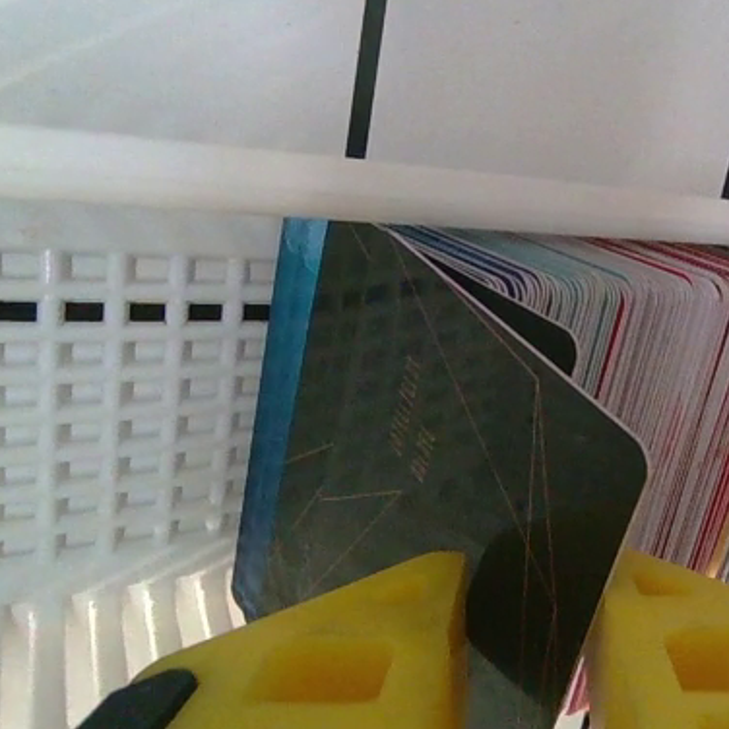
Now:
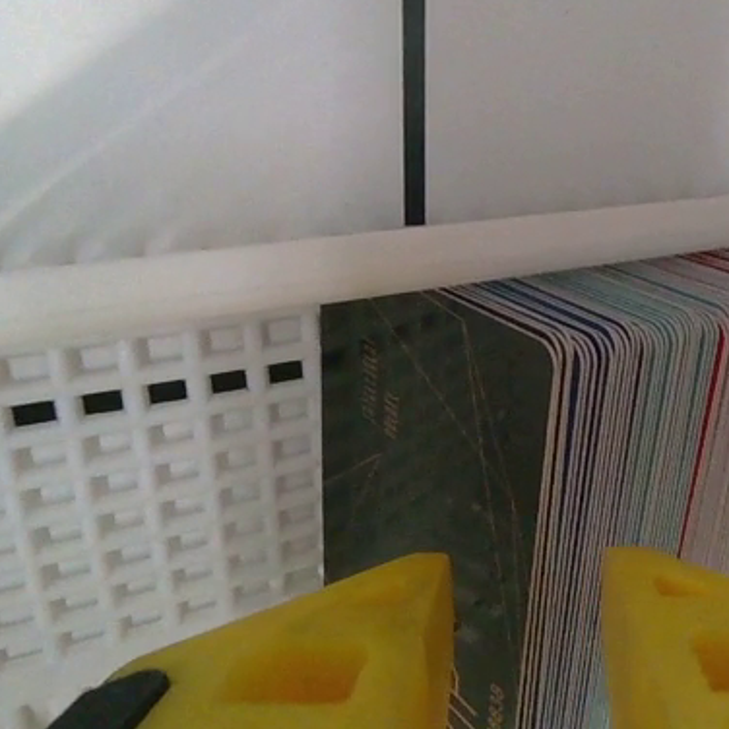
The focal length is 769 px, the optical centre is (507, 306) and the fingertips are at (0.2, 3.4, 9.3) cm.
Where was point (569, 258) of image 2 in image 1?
[501, 218]
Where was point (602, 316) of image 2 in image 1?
[520, 268]
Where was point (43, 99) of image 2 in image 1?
[14, 2]
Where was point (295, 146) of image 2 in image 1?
[256, 91]
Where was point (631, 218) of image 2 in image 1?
[557, 193]
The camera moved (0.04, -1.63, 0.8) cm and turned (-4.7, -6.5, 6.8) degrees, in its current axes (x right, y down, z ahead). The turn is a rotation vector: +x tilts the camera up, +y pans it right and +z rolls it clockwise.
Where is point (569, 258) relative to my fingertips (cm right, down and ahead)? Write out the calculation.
In image 1: (501, 218)
Lens distortion: small
Corrected for the turn = (501, 218) rotated by (4.7, 6.5, -6.8) degrees = (574, 149)
Shift in y = 149 - 258 = -109 px
Pixels from centre = 149 - 306 = -157 px
Depth = (focal length · move down - pixels from centre · move ahead) / shift = (769 · (-1.63) - (-157) · 0.8) / (-109) = (-1253.47 - (-125.6)) / (-109) = -1127.87 / (-109) = 10.3 cm
Right of the camera = (x - centre x) · depth / focal length = (569 - 507) · 10.3 / 769 = 0.8 cm
Down from the camera = (y - centre y) · depth / focal length = (258 - 306) · 10.3 / 769 = -0.6 cm
From the fingertips = (right, down, depth) - fingertips = (0.8, -0.6, 10.3) - (0.2, 3.4, 9.3) = (0.6, -4.0, 1.0) cm
Between the fingers? no
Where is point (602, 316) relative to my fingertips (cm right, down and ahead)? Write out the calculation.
In image 1: (520, 268)
Lens distortion: small
Corrected for the turn = (520, 268) rotated by (4.7, 6.5, -6.8) degrees = (600, 197)
Shift in y = 197 - 316 = -119 px
Pixels from centre = 197 - 306 = -109 px
Depth = (focal length · move down - pixels from centre · move ahead) / shift = (769 · (-1.63) - (-109) · 0.8) / (-119) = (-1253.47 - (-87.2)) / (-119) = -1166.27 / (-119) = 9.8 cm
Right of the camera = (x - centre x) · depth / focal length = (602 - 507) · 9.8 / 769 = 1.2 cm
Down from the camera = (y - centre y) · depth / focal length = (316 - 306) · 9.8 / 769 = 0.1 cm
From the fingertips = (right, down, depth) - fingertips = (1.2, 0.1, 9.8) - (0.2, 3.4, 9.3) = (1.0, -3.3, 0.5) cm
Between the fingers? no
